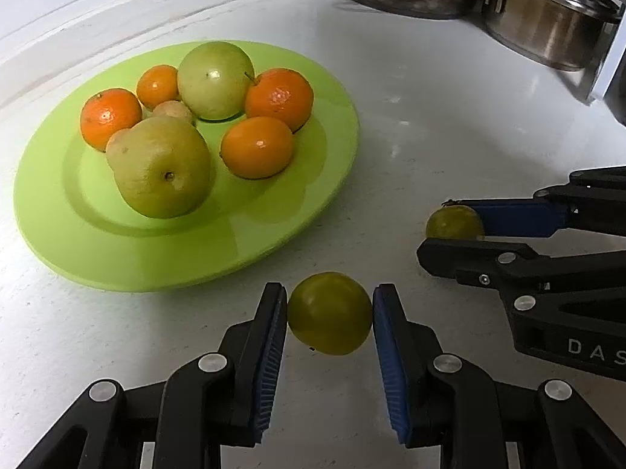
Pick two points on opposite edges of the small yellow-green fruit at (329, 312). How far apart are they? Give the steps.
Actual span: about 2.8 cm
Endpoints: (329, 271), (329, 355)
Span in the image = 355 - 271 = 84 px
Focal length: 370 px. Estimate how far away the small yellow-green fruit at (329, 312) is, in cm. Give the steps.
Distance = focal length * actual span / span in the image = 370 * 2.8 / 84 = 12.3 cm
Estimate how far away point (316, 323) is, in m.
0.113
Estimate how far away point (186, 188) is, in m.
0.161
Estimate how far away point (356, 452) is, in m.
0.117
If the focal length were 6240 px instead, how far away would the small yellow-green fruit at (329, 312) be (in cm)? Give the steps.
Distance = focal length * actual span / span in the image = 6240 * 2.8 / 84 = 208.0 cm
